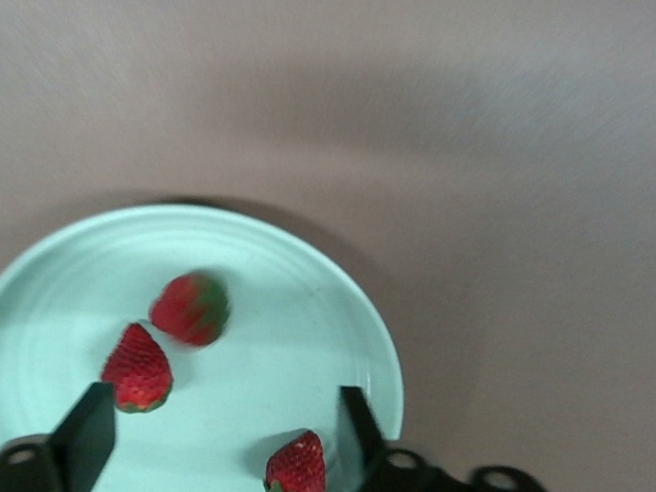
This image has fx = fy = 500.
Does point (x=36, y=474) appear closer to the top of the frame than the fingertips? No
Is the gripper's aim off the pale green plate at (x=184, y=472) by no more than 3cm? No
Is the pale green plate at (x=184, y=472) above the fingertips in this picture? No
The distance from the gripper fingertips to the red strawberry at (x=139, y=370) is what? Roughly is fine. About 7cm
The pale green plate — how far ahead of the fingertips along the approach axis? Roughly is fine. About 9cm
